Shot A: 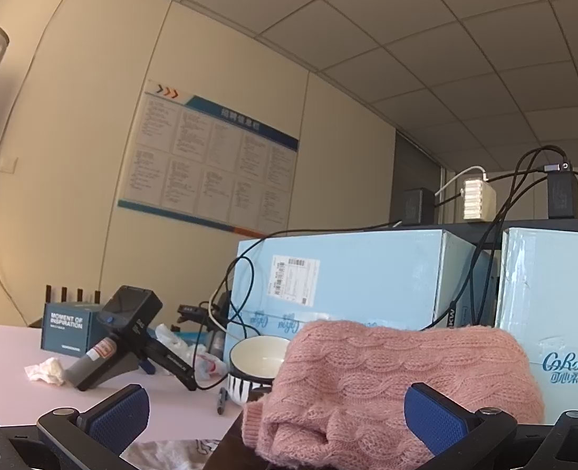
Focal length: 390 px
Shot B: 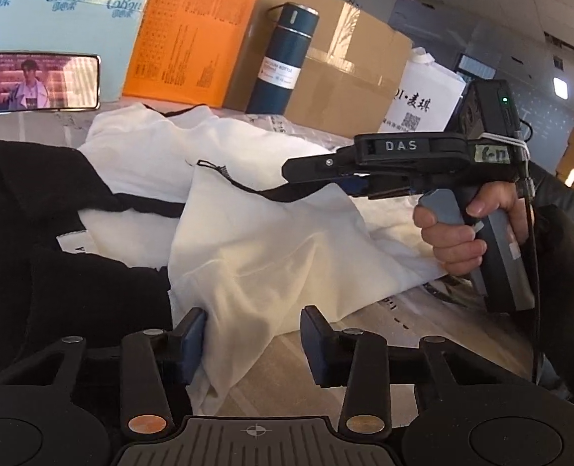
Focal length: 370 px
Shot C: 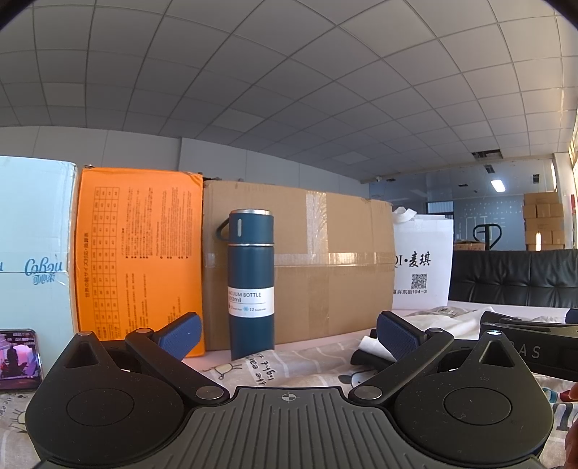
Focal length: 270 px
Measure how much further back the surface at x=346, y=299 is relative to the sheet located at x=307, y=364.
0.18 meters, approximately.
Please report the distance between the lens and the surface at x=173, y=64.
The depth is 1.95 meters.
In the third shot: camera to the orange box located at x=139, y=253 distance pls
The camera is 0.34 meters from the orange box located at x=139, y=253.
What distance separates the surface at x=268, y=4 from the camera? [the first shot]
Maybe 2.17 meters.
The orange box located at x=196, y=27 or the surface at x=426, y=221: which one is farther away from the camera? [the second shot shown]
The orange box located at x=196, y=27.
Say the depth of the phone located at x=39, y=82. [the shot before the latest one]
About 0.34 meters.
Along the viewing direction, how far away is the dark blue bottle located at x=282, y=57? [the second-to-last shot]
0.56 meters or so.
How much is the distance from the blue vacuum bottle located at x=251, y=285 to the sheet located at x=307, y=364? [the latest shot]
I'd say 0.13 meters.
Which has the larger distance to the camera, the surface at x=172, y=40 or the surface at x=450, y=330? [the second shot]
I'd go with the surface at x=172, y=40.
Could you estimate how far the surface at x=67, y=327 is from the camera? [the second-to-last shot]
0.14 meters.
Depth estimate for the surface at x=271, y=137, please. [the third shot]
That's 3.91 meters.
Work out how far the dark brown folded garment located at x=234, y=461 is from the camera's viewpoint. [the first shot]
Looks like 0.26 meters.
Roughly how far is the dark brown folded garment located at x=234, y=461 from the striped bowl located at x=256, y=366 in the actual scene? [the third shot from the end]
They're about 0.31 meters apart.
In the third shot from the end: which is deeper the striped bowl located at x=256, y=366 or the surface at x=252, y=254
The surface at x=252, y=254, I'd say.
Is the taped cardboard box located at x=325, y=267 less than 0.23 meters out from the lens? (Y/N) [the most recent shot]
N
